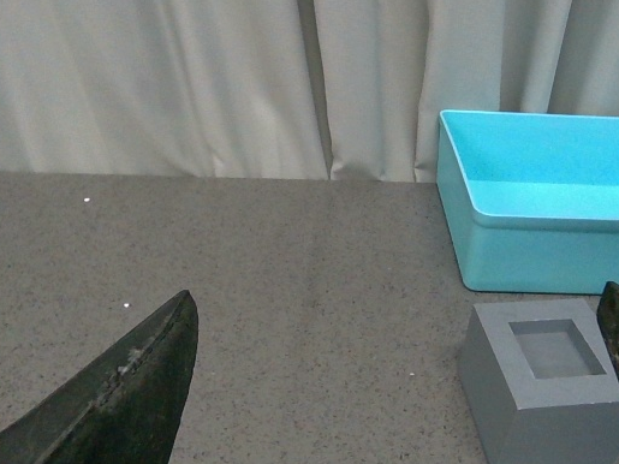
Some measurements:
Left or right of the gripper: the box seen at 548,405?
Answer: With the gripper as reference, the box seen at 548,405 sits to the right.
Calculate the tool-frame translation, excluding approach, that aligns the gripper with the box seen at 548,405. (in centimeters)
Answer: Aligning the claw with the box seen at 548,405 in the gripper's frame takes 11.4 centimetres right and 18.0 centimetres down.
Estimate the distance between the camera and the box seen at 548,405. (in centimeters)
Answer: Measured from the camera, the box seen at 548,405 is 29.1 centimetres away.
